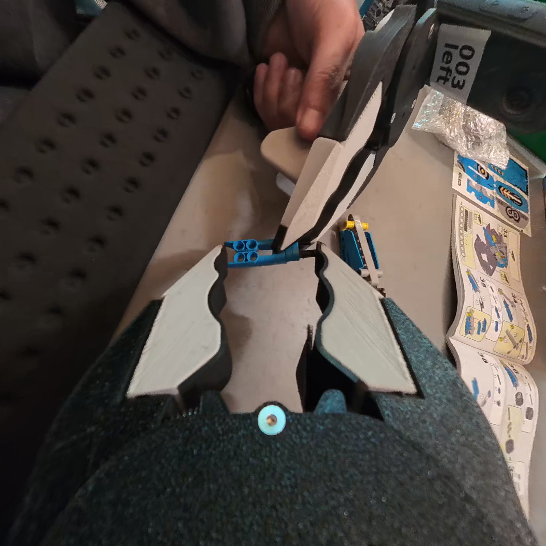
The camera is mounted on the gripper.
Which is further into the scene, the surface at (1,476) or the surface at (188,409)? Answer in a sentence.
From the camera's viewpoint, the farther of the surface at (1,476) and the surface at (188,409) is the surface at (1,476).
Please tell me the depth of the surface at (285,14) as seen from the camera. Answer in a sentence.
The z-distance from the camera to the surface at (285,14) is 156 millimeters.
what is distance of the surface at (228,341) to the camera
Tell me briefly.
The surface at (228,341) is at a depth of 173 millimeters.
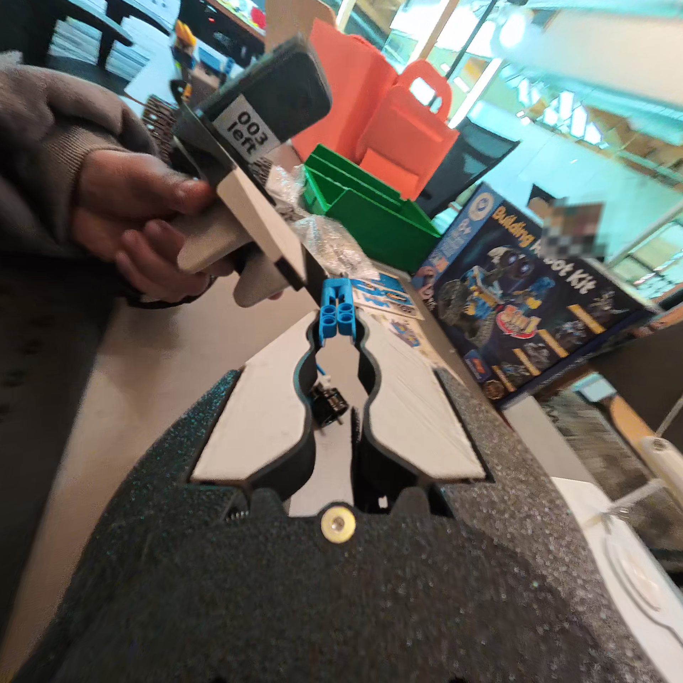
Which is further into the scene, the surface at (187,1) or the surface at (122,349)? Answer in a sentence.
From the camera's viewpoint, the farther of the surface at (187,1) and the surface at (122,349) is the surface at (187,1).
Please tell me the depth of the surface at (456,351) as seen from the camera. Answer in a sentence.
The z-distance from the camera to the surface at (456,351) is 521 millimeters.
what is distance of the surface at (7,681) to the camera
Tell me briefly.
The surface at (7,681) is at a depth of 107 millimeters.
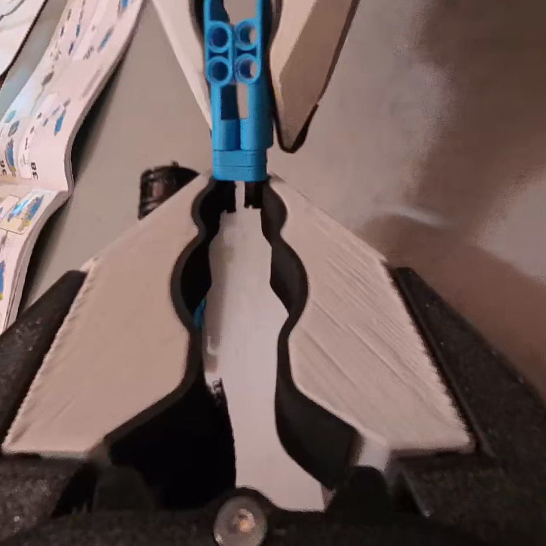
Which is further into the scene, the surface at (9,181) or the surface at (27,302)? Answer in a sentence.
From the camera's viewpoint, the farther of the surface at (9,181) and the surface at (27,302) is the surface at (9,181).
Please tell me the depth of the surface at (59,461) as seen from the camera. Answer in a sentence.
The z-distance from the camera to the surface at (59,461) is 64 millimeters.
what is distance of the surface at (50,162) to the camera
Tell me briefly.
The surface at (50,162) is at a depth of 300 millimeters.
